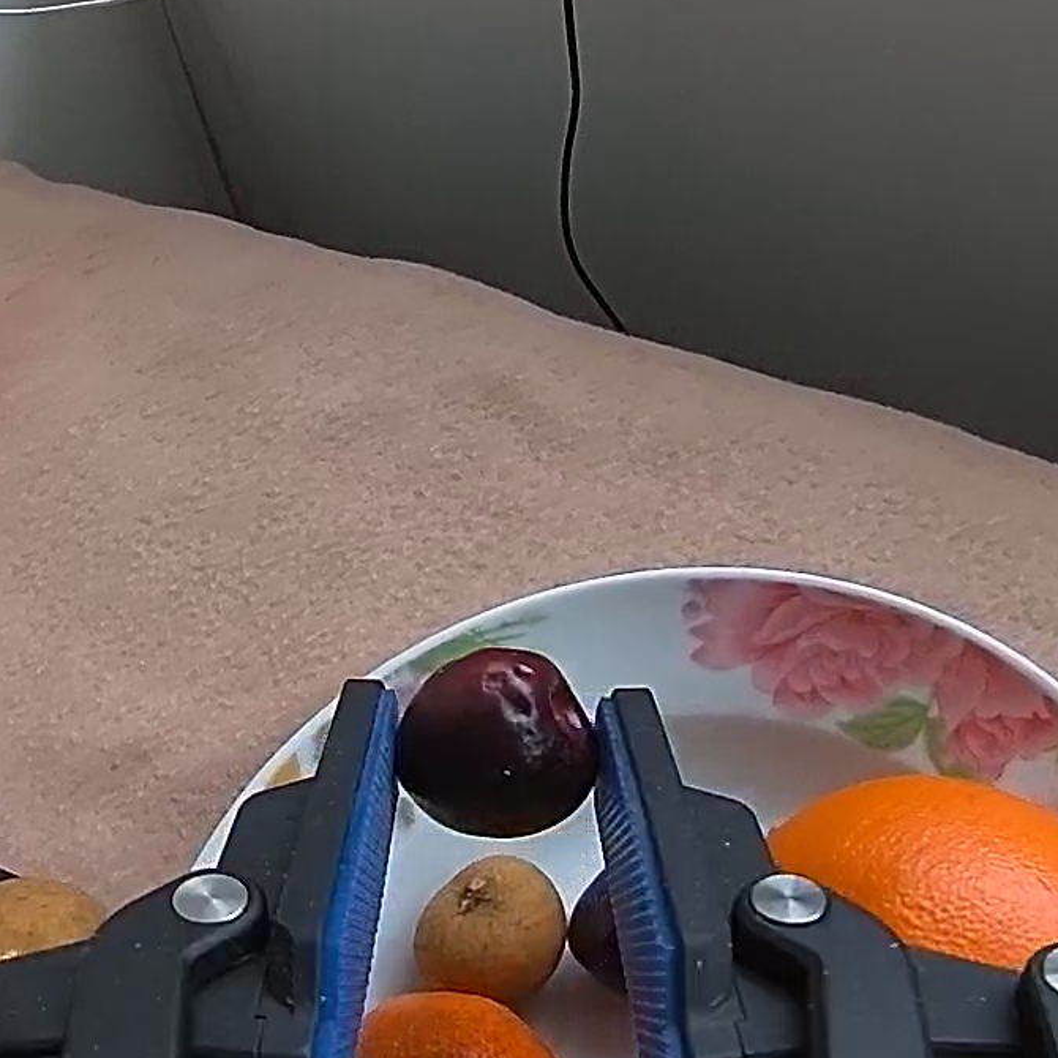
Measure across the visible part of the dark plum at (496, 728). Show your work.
True size ≈ 2.3 cm
Opposite edges: (496, 648), (496, 837)
Size in the image = 837 - 648 = 189 px
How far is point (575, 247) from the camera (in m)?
0.44
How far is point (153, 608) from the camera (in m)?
0.23
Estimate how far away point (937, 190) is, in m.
0.32
